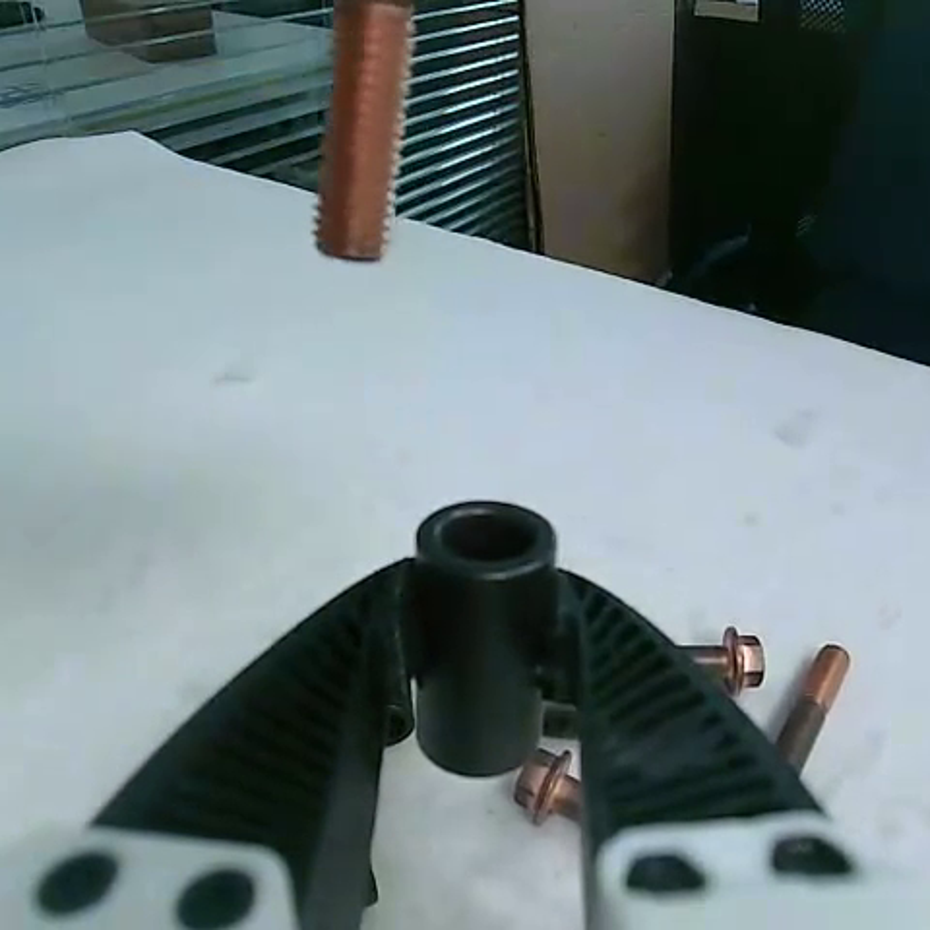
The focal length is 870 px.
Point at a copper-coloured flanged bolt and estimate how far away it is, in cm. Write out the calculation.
Position in the image: (547, 789)
Edges: (547, 752), (547, 816)
Apparent size = 816 - 752 = 64 px
Physical size ≈ 1.5 cm
Distance = focal length × physical size / apparent size = 870 × 1.5 / 64 = 20.4 cm
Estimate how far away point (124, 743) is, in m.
0.235
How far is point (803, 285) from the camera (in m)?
0.483
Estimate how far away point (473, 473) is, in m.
0.341
